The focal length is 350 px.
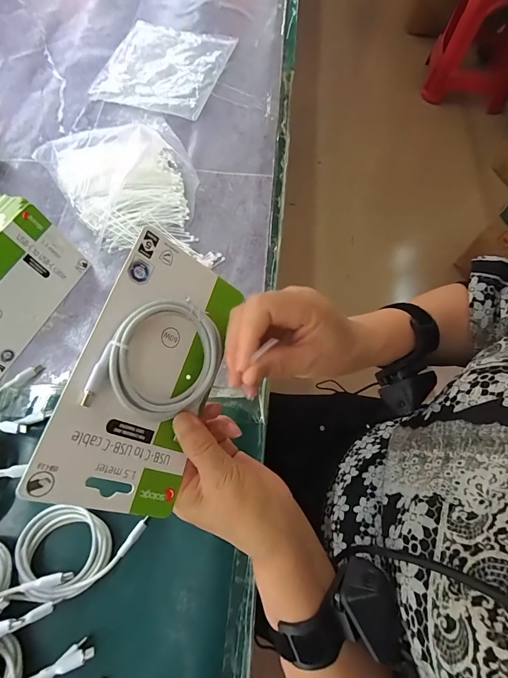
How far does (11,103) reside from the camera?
584 mm

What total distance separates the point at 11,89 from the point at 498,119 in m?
2.112

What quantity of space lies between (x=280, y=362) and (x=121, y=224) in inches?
13.39

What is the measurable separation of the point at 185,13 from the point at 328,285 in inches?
86.15

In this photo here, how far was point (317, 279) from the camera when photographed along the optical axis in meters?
2.740

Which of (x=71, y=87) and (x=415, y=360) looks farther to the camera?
(x=71, y=87)

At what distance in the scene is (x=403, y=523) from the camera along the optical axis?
262mm

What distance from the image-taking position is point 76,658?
0.294m

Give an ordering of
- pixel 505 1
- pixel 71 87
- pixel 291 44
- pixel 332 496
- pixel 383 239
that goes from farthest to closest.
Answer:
pixel 383 239
pixel 505 1
pixel 291 44
pixel 71 87
pixel 332 496

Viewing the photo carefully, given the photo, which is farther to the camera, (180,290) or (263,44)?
(263,44)

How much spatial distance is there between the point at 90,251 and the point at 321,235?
7.575 feet

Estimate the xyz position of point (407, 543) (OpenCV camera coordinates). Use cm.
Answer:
(10.8, 14.5, 24.8)

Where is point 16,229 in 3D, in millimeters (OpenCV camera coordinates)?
(-254, -117, 376)

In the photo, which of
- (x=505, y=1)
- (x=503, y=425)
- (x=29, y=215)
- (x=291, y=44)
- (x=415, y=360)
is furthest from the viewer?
(x=505, y=1)

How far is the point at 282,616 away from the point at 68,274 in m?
0.418

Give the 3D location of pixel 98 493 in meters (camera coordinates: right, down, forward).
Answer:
(-0.097, 0.096, 0.219)

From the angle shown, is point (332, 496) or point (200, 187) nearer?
point (332, 496)

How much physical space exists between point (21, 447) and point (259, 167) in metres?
0.476

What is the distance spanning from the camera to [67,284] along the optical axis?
0.438 meters

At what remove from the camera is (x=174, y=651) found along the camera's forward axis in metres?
0.323

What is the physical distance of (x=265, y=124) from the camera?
55.7 cm

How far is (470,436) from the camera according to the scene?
0.806ft

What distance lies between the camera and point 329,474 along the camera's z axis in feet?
1.882
